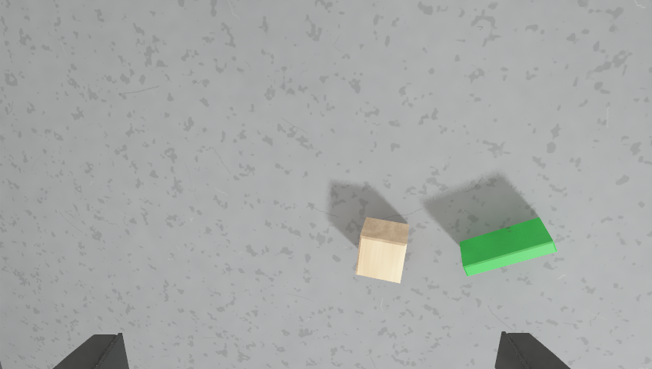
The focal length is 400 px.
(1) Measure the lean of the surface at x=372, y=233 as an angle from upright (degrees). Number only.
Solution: 0
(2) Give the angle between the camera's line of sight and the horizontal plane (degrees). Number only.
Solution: 65
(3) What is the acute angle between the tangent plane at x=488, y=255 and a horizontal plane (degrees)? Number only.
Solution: 89
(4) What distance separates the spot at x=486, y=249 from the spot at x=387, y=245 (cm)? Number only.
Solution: 6
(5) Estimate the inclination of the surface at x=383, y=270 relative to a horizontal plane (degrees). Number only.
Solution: 0
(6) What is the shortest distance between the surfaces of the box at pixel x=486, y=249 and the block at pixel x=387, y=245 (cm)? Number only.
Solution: 3
